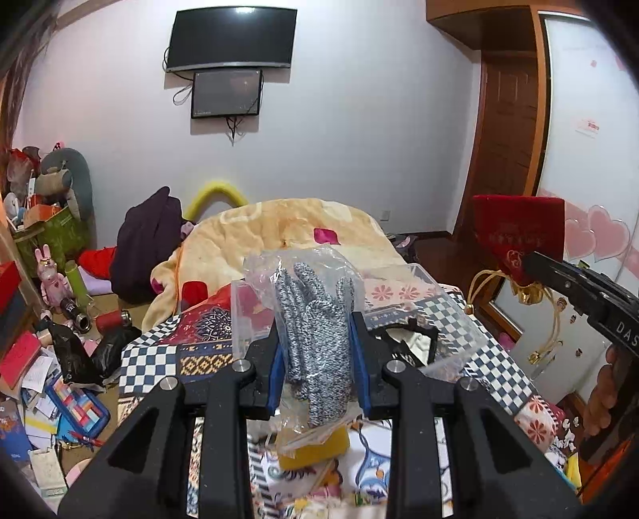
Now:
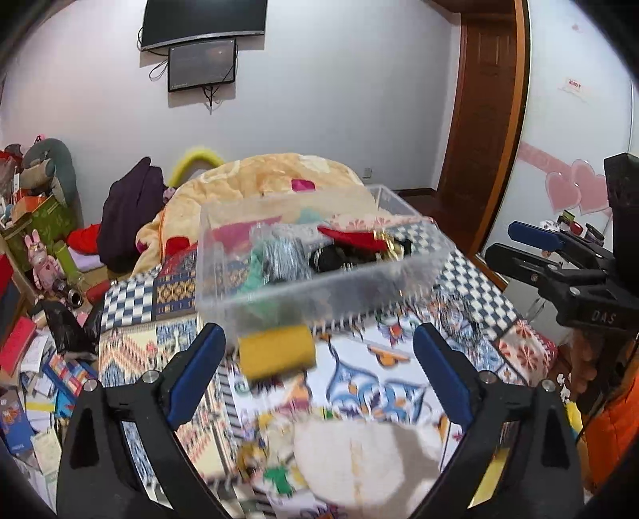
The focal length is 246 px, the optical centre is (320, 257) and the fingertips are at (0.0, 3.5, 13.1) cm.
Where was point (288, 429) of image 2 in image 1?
[323, 513]
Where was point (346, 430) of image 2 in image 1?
[376, 514]
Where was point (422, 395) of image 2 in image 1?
[441, 475]
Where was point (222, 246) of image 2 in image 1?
[249, 321]
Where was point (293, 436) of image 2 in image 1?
[327, 517]
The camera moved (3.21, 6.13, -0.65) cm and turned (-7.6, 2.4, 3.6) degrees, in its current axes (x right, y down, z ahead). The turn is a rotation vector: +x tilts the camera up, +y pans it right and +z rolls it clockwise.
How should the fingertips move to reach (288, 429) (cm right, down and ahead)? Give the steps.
In image 1: (323, 513)
Lens distortion: too large to triangulate
Depth by eye ~ 14.6 cm
Right of the camera ~ -2.3 cm
Down from the camera ~ 12.5 cm
Offset = (right, down, depth) - fingertips = (-2.3, 12.5, 14.6) - (0.0, 3.5, 13.1) = (-2.3, 9.0, 1.5) cm
Between the fingers? no
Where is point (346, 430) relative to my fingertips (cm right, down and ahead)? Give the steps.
In image 1: (376, 514)
Lens distortion: too large to triangulate
Depth by eye ~ 13.8 cm
Right of the camera ~ 1.8 cm
Down from the camera ~ 11.9 cm
Offset = (right, down, depth) - fingertips = (1.8, 11.9, 13.8) - (0.0, 3.5, 13.1) = (1.8, 8.4, 0.7) cm
Between the fingers? no
